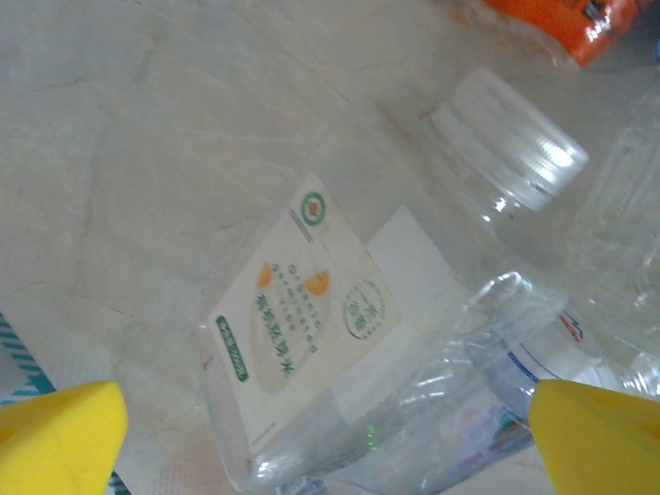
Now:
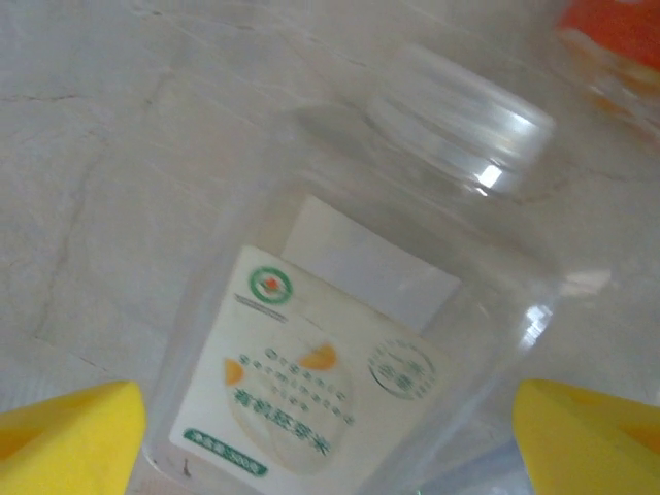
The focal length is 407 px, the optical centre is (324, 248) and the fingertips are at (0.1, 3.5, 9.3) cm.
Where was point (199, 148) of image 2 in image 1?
[182, 108]
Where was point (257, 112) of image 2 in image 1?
[222, 72]
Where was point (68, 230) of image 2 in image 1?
[90, 194]
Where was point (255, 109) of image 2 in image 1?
[220, 69]
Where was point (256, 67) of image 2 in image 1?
[216, 35]
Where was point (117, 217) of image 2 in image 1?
[126, 176]
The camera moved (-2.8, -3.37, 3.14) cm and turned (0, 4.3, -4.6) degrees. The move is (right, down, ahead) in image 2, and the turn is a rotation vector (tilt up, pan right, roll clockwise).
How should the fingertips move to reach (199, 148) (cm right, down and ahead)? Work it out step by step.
Same point in image 1: (182, 108)
Lens distortion: small
With the camera's turn undone = (182, 108) rotated by (0, -4.3, 4.6) degrees = (159, 91)
Shift in y = 91 - 148 = -57 px
Pixels from centre = 91 - 248 = -157 px
Depth = (focal length * move down - pixels from centre * move ahead) / shift = (407 * (-3.37) - (-157) * 3.14) / (-57) = (-1371.59 - (-492.98)) / (-57) = -878.61 / (-57) = 15.4 cm
Right of the camera = (x - centre x) * depth / focal length = (199 - 324) * 15.4 / 407 = -4.7 cm
Down from the camera = (y - centre y) * depth / focal length = (148 - 248) * 15.4 / 407 = -3.8 cm
From the fingertips = (right, down, depth) - fingertips = (-4.7, -3.8, 15.4) - (0.1, 3.5, 9.3) = (-4.8, -7.3, 6.1) cm
Is that point where the fingertips would close? no
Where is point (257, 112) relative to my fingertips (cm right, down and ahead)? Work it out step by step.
Same point in image 1: (222, 72)
Lens distortion: small
With the camera's turn undone = (222, 72) rotated by (0, -4.3, 4.6) degrees = (204, 59)
Shift in x = 204 - 257 = -53 px
Pixels from centre = 204 - 324 = -120 px
Depth = (focal length * move right - pixels from centre * move ahead) / shift = (407 * (-2.8) - (-120) * 3.14) / (-53) = (-1139.6 - (-376.8)) / (-53) = -762.8 / (-53) = 14.4 cm
Right of the camera = (x - centre x) * depth / focal length = (257 - 324) * 14.4 / 407 = -2.4 cm
Down from the camera = (y - centre y) * depth / focal length = (112 - 248) * 14.4 / 407 = -4.8 cm
From the fingertips = (right, down, depth) - fingertips = (-2.4, -4.8, 14.4) - (0.1, 3.5, 9.3) = (-2.5, -8.3, 5.1) cm
Is that point where the fingertips would close? no
